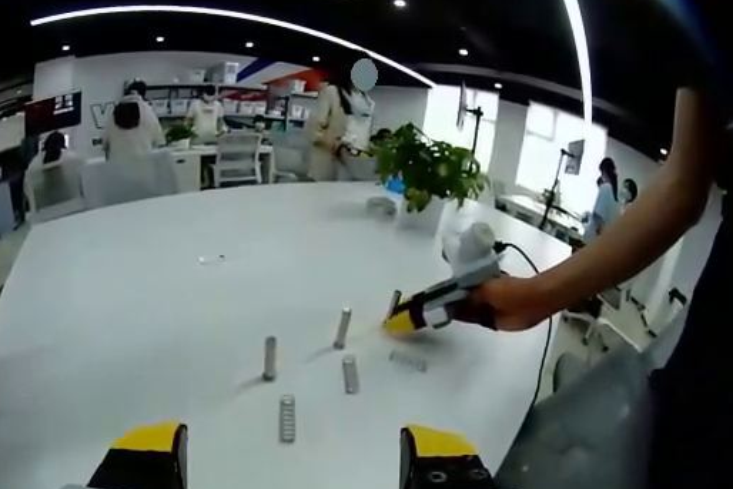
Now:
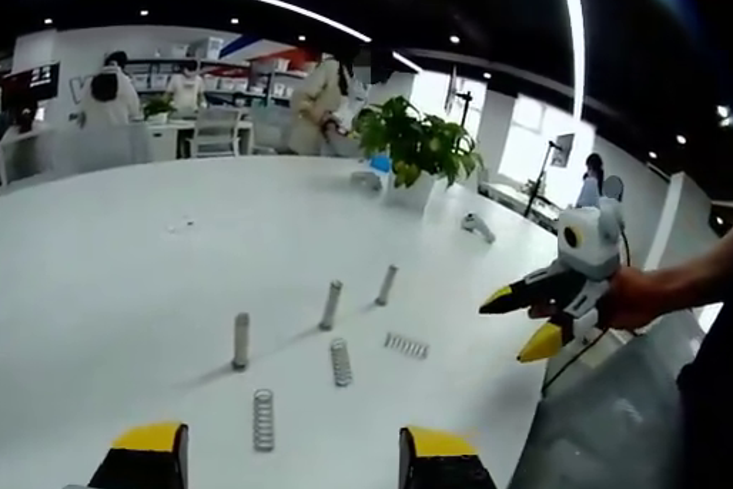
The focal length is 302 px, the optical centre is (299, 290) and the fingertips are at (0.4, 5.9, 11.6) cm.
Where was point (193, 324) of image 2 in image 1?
[228, 344]
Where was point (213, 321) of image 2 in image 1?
[240, 340]
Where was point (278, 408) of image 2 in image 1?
[299, 412]
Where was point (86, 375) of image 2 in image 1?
[136, 388]
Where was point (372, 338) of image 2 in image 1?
[379, 354]
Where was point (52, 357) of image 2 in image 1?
[104, 372]
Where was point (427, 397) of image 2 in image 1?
[426, 403]
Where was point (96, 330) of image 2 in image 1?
[142, 350]
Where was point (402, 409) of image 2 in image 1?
[405, 413]
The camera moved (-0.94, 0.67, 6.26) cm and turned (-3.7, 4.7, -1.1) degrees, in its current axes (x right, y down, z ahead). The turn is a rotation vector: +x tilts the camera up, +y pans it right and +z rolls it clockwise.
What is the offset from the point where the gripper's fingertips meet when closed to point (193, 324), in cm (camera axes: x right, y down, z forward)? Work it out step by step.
In image 1: (228, 344)
Lens distortion: small
Without the rotation = (228, 344) rotated by (3.7, -4.7, 1.1) degrees = (201, 323)
Shift in x = 201 − 193 = 8 px, too small to triangulate
Estimated depth ≈ 30.2 cm
Right of the camera ≈ -11.1 cm
Down from the camera ≈ 3.5 cm
Offset = (right, down, depth) − fingertips = (-11.1, 3.5, 30.2) − (0.4, 5.9, 11.6) = (-11.5, -2.4, 18.6) cm
Between the fingers? no
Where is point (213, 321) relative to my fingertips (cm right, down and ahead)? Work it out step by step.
In image 1: (240, 340)
Lens distortion: small
Without the rotation = (240, 340) rotated by (3.7, -4.7, 1.1) degrees = (214, 320)
Shift in x = 214 − 213 = 1 px, too small to triangulate
Estimated depth ≈ 31.2 cm
Right of the camera ≈ -9.2 cm
Down from the camera ≈ 3.3 cm
Offset = (right, down, depth) − fingertips = (-9.2, 3.3, 31.2) − (0.4, 5.9, 11.6) = (-9.6, -2.6, 19.6) cm
Between the fingers? no
